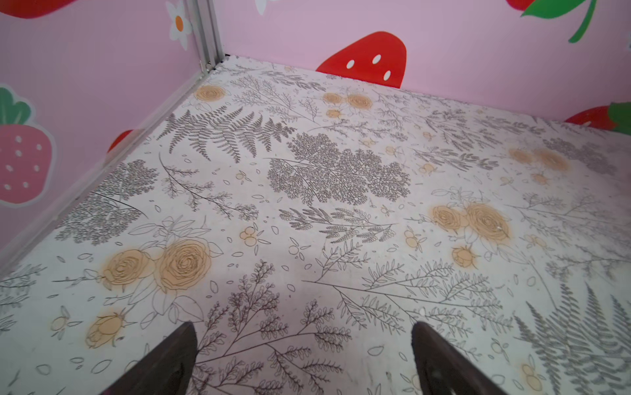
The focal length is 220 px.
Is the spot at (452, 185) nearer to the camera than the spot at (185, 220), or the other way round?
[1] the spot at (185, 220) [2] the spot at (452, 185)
1
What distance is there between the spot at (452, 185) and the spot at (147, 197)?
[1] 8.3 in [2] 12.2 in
2
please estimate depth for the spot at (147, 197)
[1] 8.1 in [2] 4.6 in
1
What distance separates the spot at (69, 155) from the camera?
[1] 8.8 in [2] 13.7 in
1
